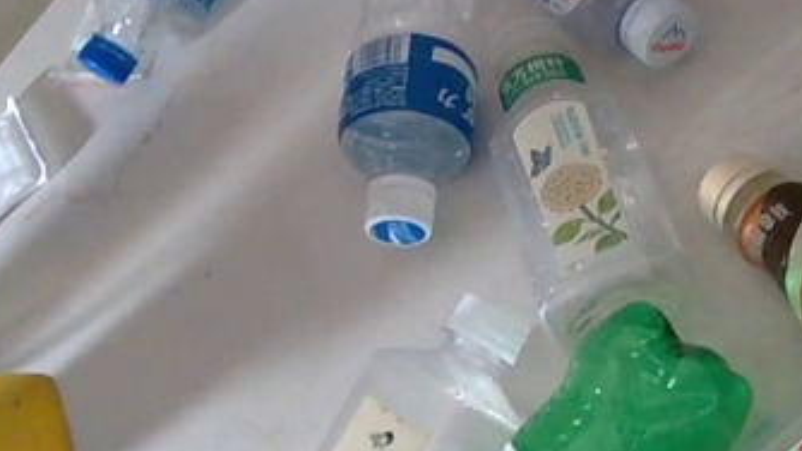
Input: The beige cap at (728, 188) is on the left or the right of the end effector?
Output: Right.
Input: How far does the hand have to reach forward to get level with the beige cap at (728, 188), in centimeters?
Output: About 23.8 centimeters.
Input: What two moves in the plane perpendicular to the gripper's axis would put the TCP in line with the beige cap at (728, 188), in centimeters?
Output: 8.1 centimeters right and 12.5 centimeters down.
